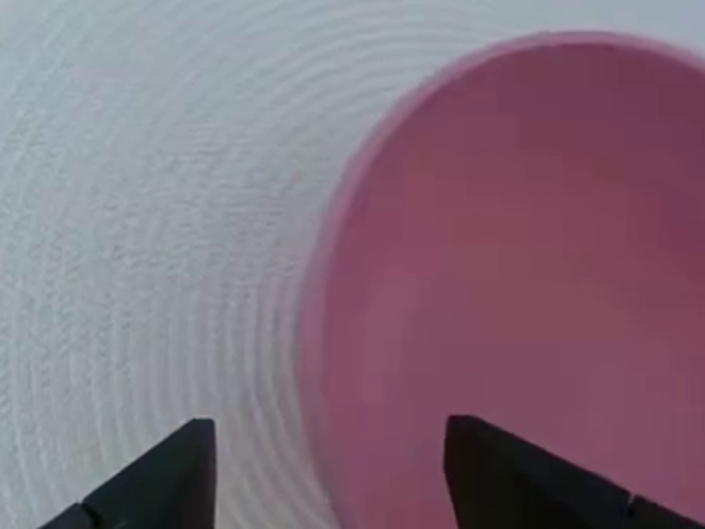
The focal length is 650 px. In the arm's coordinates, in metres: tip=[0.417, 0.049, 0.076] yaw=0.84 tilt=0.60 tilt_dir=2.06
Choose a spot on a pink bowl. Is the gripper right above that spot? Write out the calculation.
Pink bowl: at (602, 278)
Where the gripper would land: (246, 450)
Error right in the picture ≈ 0.082 m
Error up in the picture ≈ 0.041 m
Picture right, in the arm's axes = (cos(yaw), sin(yaw)) = (cos(0.84), sin(0.84)) = (0.667, 0.745)
Picture up, in the arm's axes = (-sin(yaw), cos(yaw)) = (-0.745, 0.667)
Move = error right * picture right + error up * picture up = 0.082 * (0.667, 0.745) + 0.041 * (-0.745, 0.667) = (0.024, 0.088) m
Goal = tip + move = (0.417, 0.049) + (0.024, 0.088) = (0.441, 0.137) m
Distance to move = sqrt(0.024^2 + 0.088^2) = 0.091 m
Lined up (within 0.02 m)? 0.091 >= 0.02, so no
